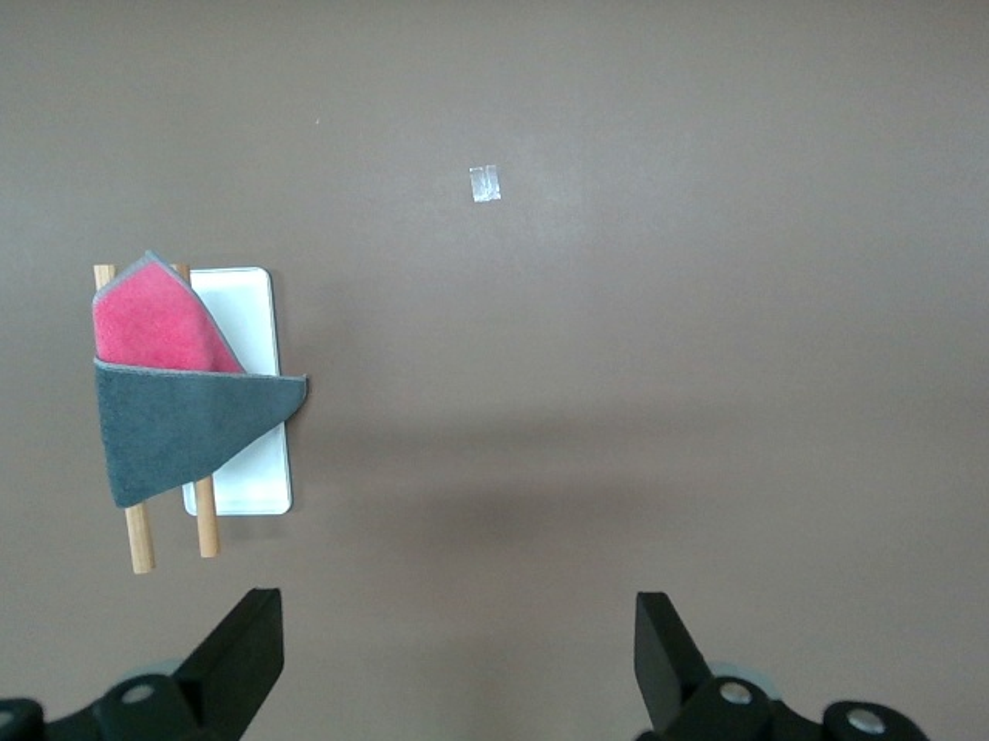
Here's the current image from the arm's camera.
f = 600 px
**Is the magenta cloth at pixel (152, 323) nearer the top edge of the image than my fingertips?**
Yes.

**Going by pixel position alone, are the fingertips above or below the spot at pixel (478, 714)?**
The fingertips appear above the spot at pixel (478, 714) in the picture.

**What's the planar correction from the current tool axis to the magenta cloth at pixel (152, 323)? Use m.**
Shift 0.249 m left and 0.078 m up.

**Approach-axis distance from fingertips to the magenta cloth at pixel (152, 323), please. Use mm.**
The magenta cloth at pixel (152, 323): 287 mm.

